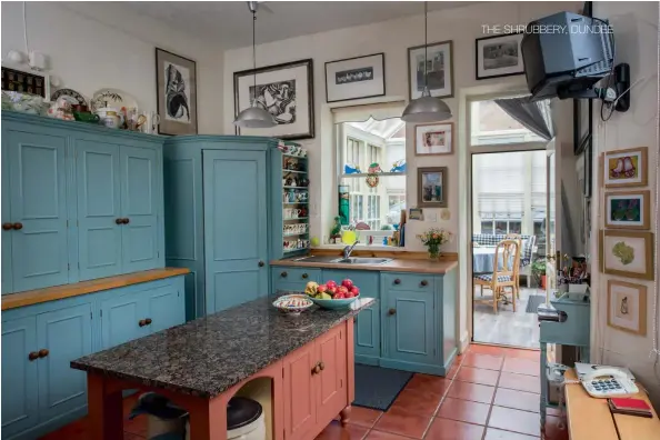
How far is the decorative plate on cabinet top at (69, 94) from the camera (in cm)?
359.8
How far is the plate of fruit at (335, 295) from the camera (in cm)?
267.6
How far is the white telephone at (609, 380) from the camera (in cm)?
209.4
